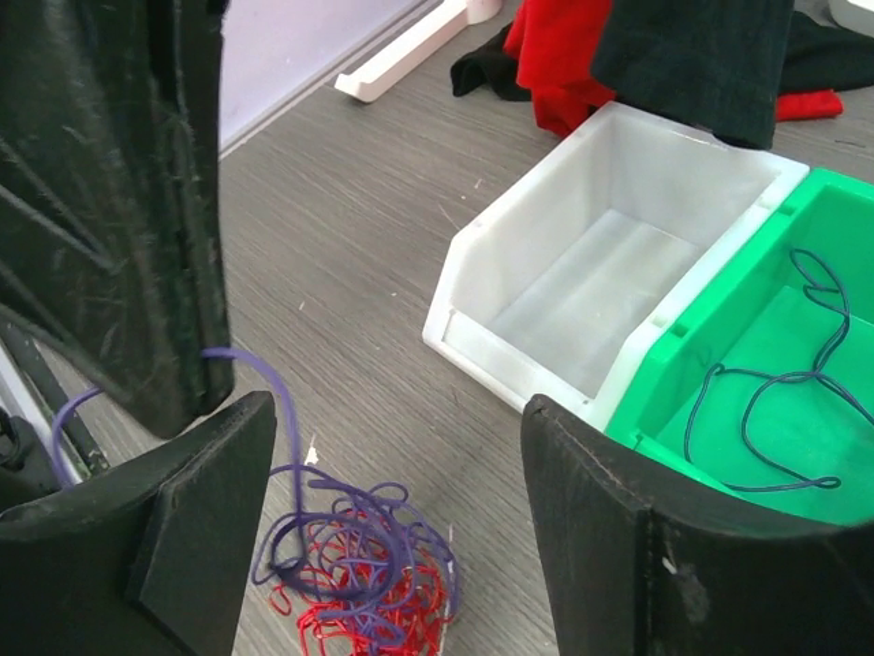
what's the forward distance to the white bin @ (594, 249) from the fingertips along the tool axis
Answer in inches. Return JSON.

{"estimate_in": 8.5}

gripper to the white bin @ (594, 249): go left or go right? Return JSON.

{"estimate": "right"}

